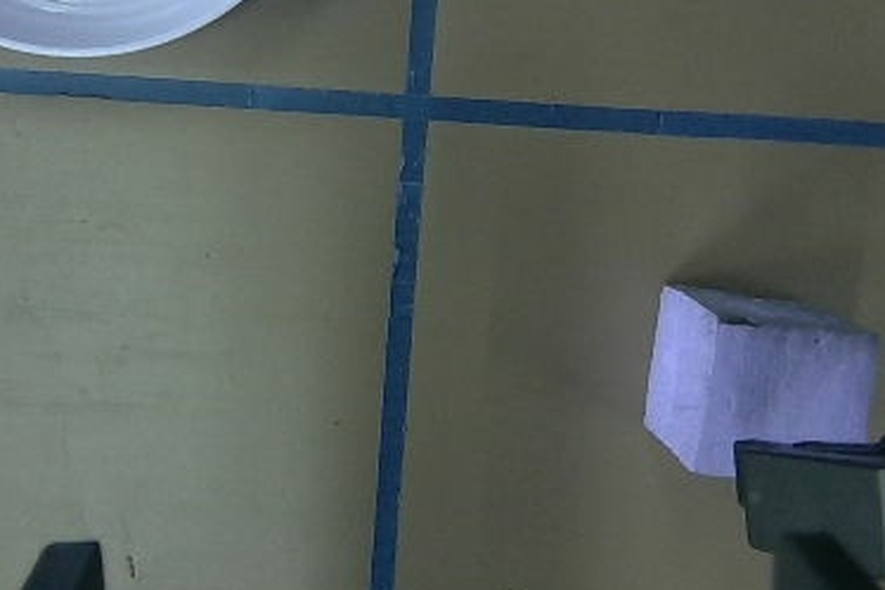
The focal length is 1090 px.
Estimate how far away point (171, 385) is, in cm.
44.0
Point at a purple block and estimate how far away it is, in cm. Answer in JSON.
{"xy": [746, 368], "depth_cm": 38.4}
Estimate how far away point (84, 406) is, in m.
0.439
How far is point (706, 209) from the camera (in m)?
0.439
